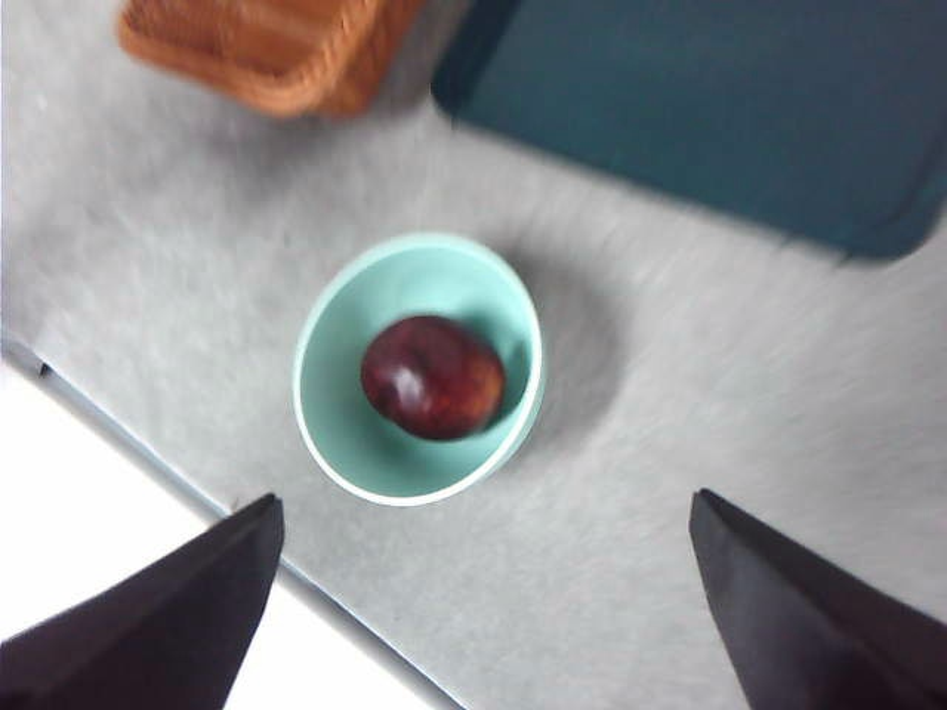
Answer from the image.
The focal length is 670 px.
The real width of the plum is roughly 6.3 cm.
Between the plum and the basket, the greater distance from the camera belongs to the basket.
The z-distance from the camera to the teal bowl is 33.2 cm.
